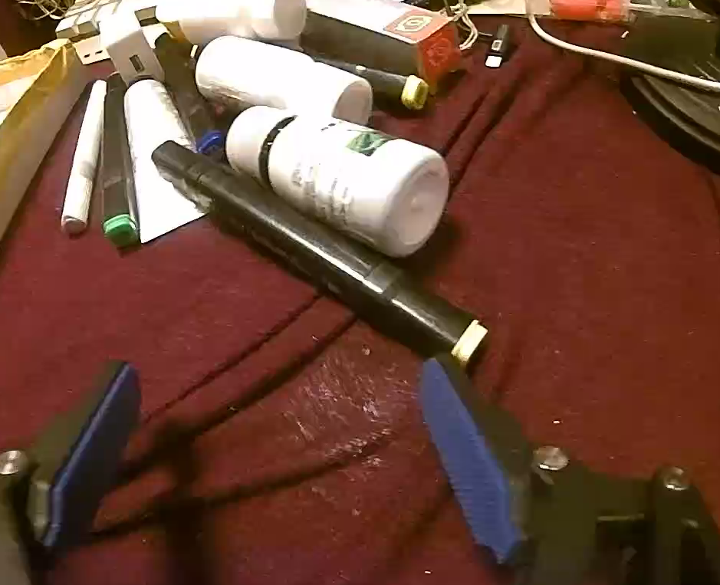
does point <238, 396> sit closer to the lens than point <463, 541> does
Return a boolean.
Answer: False
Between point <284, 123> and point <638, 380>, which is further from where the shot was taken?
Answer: Point <284, 123>.
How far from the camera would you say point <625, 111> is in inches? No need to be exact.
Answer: 7 in.
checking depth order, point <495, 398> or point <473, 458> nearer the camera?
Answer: Point <473, 458>.
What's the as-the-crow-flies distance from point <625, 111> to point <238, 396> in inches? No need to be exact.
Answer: 7 in.
